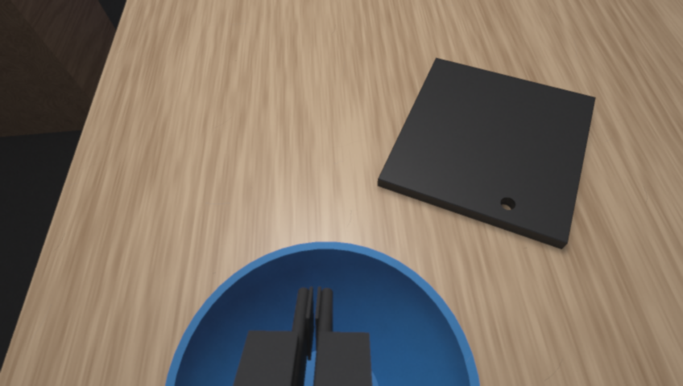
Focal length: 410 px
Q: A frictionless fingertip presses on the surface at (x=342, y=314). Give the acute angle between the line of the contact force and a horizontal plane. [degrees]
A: 36
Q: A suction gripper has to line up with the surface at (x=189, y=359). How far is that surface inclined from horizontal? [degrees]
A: 78
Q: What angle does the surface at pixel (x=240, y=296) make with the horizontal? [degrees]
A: 71
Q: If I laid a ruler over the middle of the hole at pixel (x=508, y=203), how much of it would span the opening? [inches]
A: 0.4
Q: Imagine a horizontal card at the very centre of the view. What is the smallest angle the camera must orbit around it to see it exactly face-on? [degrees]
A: 31
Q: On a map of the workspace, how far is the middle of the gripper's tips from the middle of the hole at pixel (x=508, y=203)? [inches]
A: 5.3
